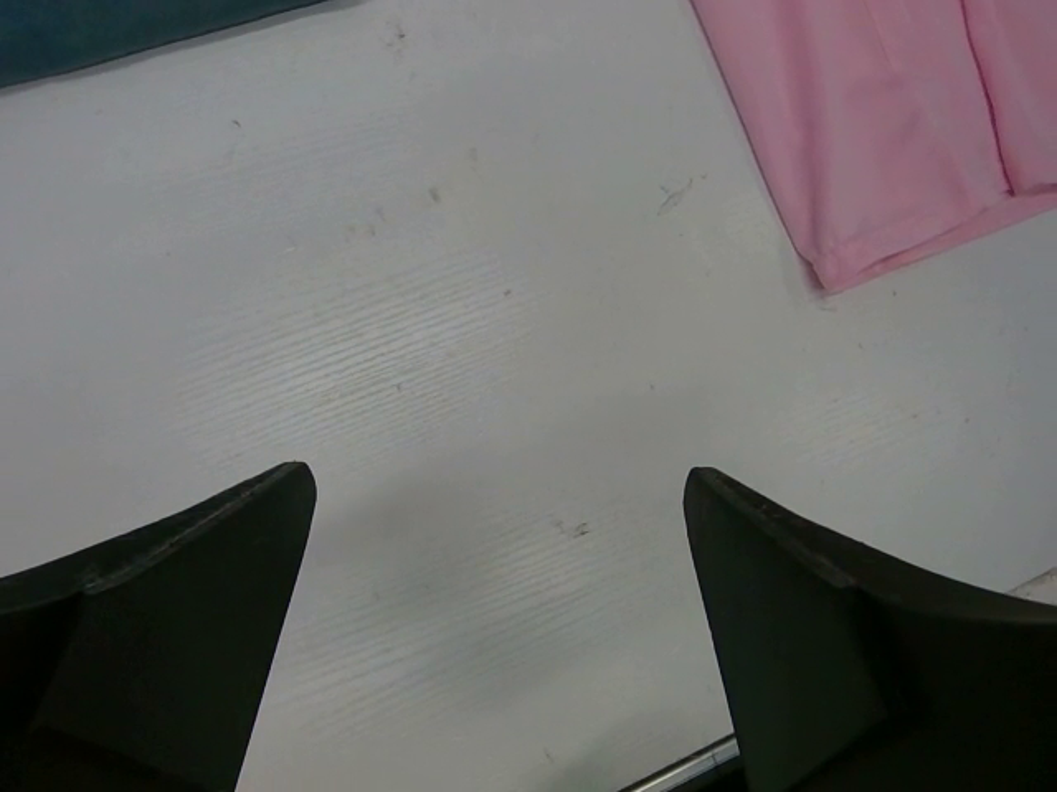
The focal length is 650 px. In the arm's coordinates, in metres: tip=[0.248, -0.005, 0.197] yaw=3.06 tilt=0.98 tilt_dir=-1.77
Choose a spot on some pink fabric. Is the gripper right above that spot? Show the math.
Pink fabric: at (900, 116)
Spot straight below the gripper: (446, 470)
Offset right in the picture: about 0.259 m
Offset up in the picture: about 0.207 m
Picture right, in the arm's axes = (cos(yaw), sin(yaw)) = (cos(3.06), sin(3.06)) = (-0.997, 0.082)
Picture up, in the arm's axes = (-sin(yaw), cos(yaw)) = (-0.082, -0.997)
Move = offset right * picture right + offset up * picture up = 0.259 * (-0.997, 0.082) + 0.207 * (-0.082, -0.997) = (-0.275, -0.185) m
Target = tip + move = (0.248, -0.005) + (-0.275, -0.185) = (-0.027, -0.190) m
Length of the move = sqrt((-0.275)^2 + (-0.185)^2) = 0.331 m
Lined up (within 0.02 m)? 0.331 >= 0.02, so no
